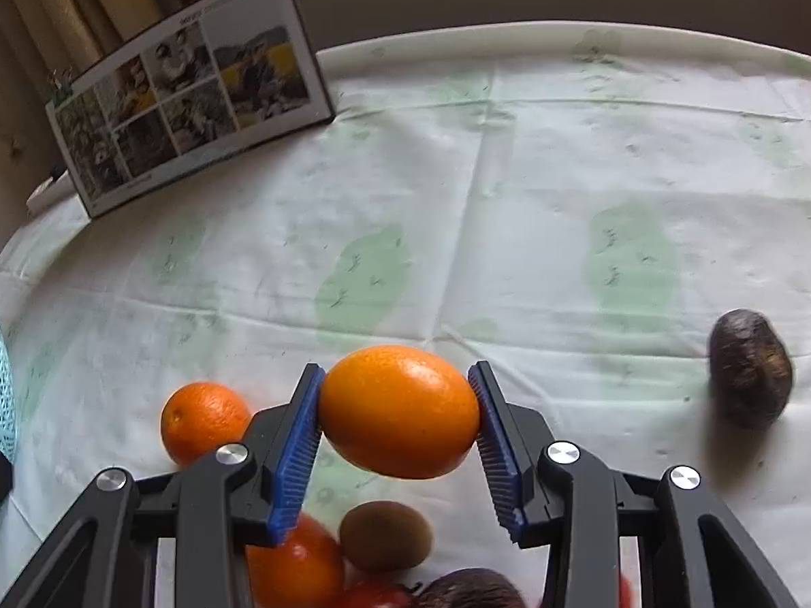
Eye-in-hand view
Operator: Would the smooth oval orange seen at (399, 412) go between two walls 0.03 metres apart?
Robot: No.
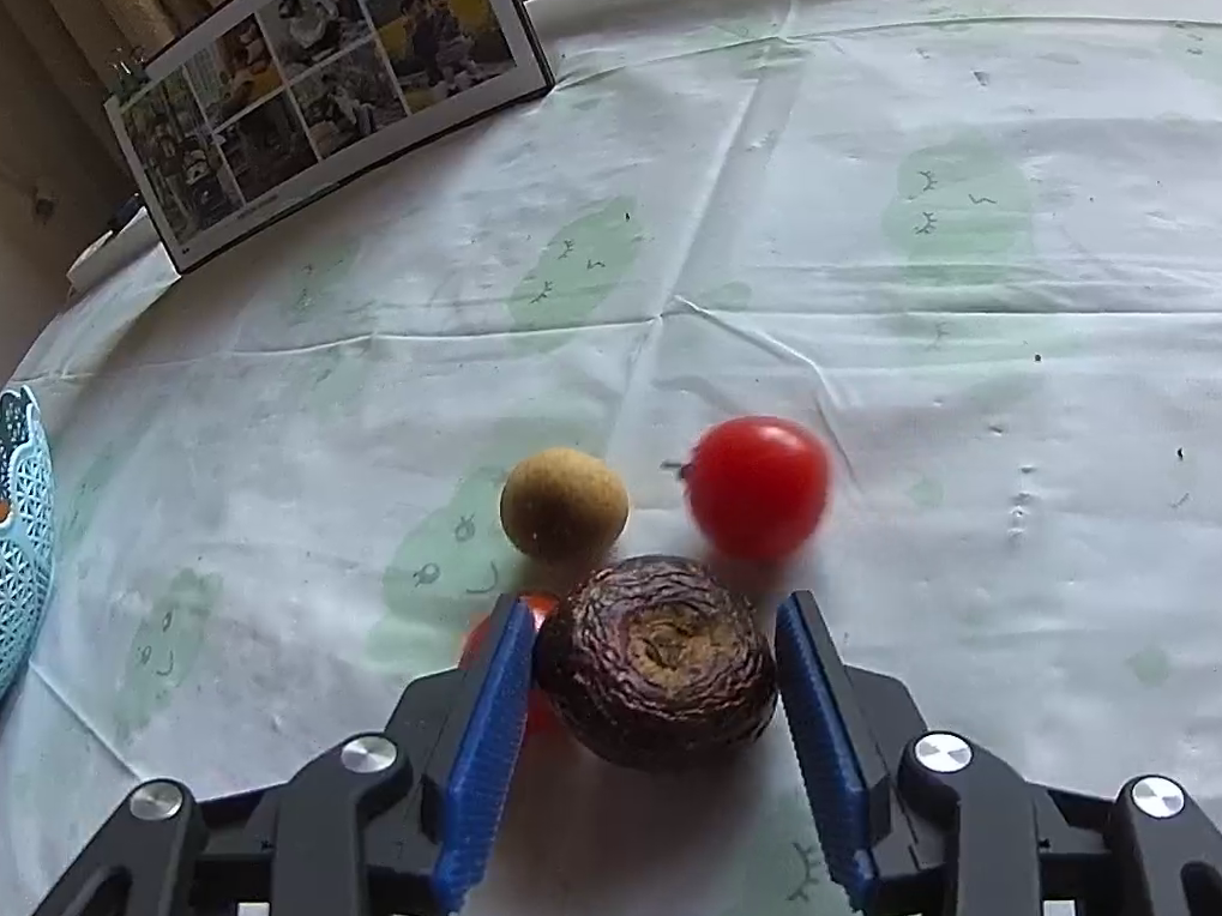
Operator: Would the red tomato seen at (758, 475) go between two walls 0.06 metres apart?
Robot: Yes.
